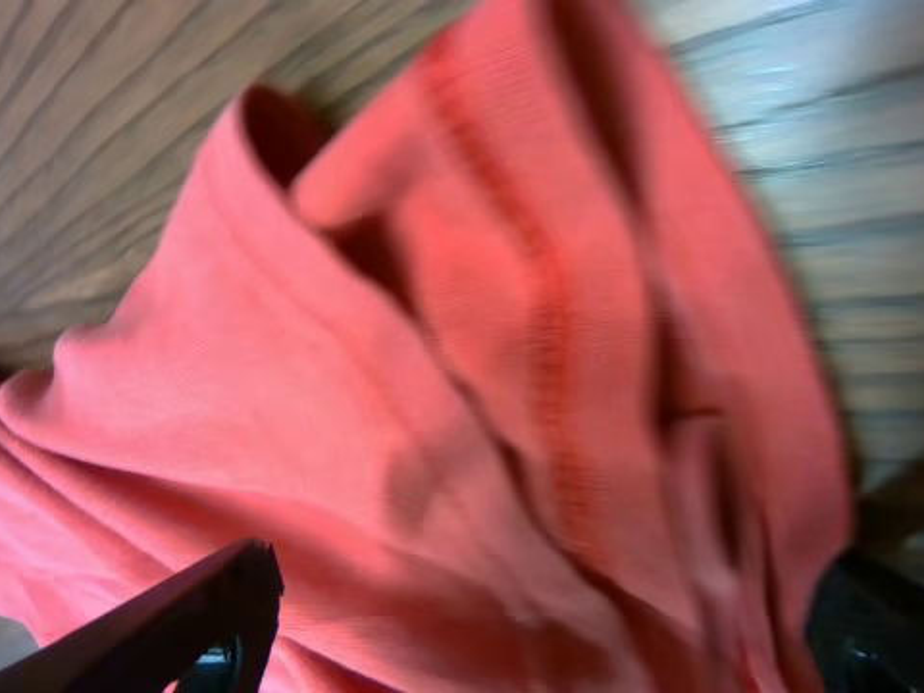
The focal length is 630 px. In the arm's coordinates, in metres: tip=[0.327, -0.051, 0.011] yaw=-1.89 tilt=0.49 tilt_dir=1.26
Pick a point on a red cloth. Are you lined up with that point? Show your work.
Red cloth: pixel (445, 368)
Spot straight below the gripper: (571, 530)
Error right in the image ≈ -0.025 m
Error up in the image ≈ 0.023 m
Image right, in the arm's axes = (cos(yaw), sin(yaw)) = (cos(-1.89), sin(-1.89)) = (-0.314, -0.949)
Image up, in the arm's axes = (-sin(yaw), cos(yaw)) = (0.949, -0.314)
Move = error right · image right + error up · image up = -0.025 · (-0.314, -0.949) + 0.023 · (0.949, -0.314) = (0.030, 0.017) m
New position = tip + move = (0.327, -0.051) + (0.030, 0.017) = (0.357, -0.034) m
Length of the move = √(0.030² + 0.017²) = 0.034 m
Lined up (within 0.02 m)? 0.034 ≥ 0.02, so no
